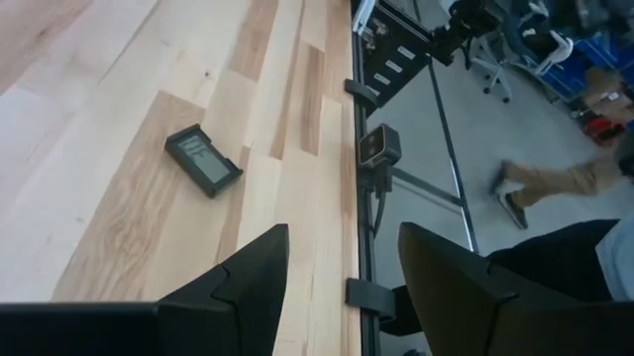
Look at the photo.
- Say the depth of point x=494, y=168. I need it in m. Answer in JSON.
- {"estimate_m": 2.852}
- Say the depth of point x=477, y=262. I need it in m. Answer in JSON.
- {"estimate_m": 0.074}
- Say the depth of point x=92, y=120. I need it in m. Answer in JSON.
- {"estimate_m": 0.268}
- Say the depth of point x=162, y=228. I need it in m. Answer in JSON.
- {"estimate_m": 0.258}
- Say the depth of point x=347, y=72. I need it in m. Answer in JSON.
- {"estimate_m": 0.523}
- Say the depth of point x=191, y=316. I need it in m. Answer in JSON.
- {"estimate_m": 0.041}
